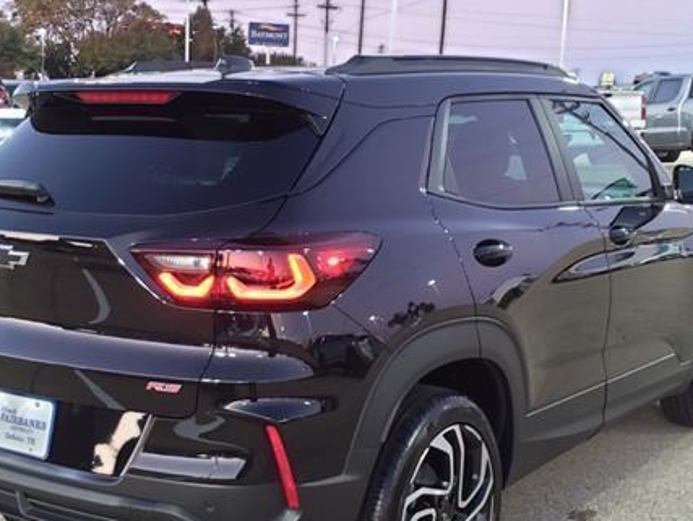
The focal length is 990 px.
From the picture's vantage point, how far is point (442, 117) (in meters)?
3.27

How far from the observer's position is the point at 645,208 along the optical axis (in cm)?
426

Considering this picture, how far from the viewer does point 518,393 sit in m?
3.36

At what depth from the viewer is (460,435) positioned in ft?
10.2

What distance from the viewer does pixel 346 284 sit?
2678 millimetres

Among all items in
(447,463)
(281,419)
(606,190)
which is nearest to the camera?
(281,419)

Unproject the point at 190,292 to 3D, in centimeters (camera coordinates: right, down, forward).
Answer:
(-41, 8, 257)

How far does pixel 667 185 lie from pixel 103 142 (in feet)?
8.78

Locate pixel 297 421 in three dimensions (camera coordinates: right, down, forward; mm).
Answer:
(-126, 417, 2558)

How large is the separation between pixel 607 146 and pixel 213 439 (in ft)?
7.97

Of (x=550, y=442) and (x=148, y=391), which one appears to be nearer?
(x=148, y=391)

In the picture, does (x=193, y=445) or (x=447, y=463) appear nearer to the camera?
(x=193, y=445)

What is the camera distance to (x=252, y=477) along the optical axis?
8.36 feet

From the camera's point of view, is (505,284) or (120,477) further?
(505,284)

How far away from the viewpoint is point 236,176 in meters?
2.78

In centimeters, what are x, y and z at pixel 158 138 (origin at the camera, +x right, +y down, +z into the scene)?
(-57, -37, 299)

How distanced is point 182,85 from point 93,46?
1579 inches

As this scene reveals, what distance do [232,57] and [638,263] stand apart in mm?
1849

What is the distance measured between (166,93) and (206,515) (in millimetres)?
1257

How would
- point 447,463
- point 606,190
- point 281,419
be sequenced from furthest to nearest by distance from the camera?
1. point 606,190
2. point 447,463
3. point 281,419

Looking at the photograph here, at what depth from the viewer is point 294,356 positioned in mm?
2567

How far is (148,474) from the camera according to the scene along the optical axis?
8.48ft

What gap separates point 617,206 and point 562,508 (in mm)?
1265
